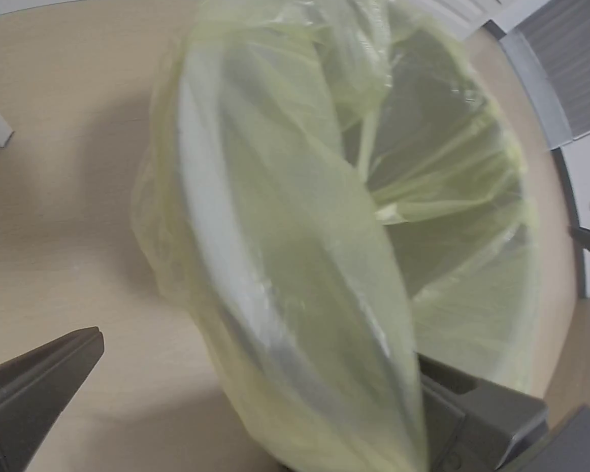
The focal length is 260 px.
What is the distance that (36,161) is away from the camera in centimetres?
19.3

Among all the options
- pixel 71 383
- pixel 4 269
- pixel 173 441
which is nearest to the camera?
pixel 71 383

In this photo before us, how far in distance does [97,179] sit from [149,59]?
19.4 cm

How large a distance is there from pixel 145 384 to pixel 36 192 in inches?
9.68

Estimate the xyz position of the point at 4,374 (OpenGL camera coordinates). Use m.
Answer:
(-0.066, -0.038, -0.035)

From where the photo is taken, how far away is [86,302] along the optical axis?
21.2 centimetres

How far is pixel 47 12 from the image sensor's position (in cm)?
19.4

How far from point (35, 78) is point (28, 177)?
14.7 cm

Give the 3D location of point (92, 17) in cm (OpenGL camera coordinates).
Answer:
(-28.7, 33.5, -23.3)

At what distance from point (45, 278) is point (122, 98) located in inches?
9.33

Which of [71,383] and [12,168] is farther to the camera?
[12,168]

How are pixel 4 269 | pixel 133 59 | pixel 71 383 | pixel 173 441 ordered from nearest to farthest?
pixel 71 383
pixel 4 269
pixel 173 441
pixel 133 59

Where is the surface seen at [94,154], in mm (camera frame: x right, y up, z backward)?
(-223, 91, -230)

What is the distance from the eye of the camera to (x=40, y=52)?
0.631 ft

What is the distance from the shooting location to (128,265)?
239 mm

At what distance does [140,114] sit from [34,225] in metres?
0.18

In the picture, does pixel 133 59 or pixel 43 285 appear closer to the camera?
pixel 43 285

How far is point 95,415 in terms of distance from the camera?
0.20 metres

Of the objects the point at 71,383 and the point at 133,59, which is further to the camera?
the point at 133,59

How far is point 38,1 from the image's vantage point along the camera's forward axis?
0.569ft

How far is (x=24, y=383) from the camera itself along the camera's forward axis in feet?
0.12

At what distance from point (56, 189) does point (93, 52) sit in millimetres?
209

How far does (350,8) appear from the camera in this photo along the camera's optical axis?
0.362ft
